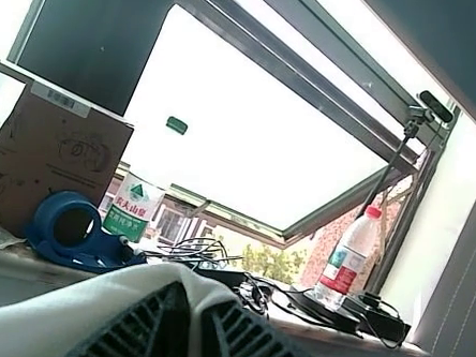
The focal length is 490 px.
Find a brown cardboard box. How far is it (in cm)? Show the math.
Pixel: (60, 143)
Edges: (9, 230), (61, 89)
Size in pixels = sqrt((61 - 9)^2 + (230 - 89)^2) = 150 px
Physical size ≈ 19.0 cm
Distance = focal length * physical size / size in pixels = 490 * 19.0 / 150 = 62.1 cm
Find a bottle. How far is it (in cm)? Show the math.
Pixel: (356, 244)
Edges: (335, 247), (364, 264)
Size in pixels = sqrt((364 - 335)^2 + (264 - 247)^2) = 34 px
Physical size ≈ 7.8 cm
Distance = focal length * physical size / size in pixels = 490 * 7.8 / 34 = 112.4 cm
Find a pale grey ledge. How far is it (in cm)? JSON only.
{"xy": [17, 263], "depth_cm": 58.0}
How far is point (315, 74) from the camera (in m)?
1.083
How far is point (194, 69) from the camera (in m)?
0.973
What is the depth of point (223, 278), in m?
0.914
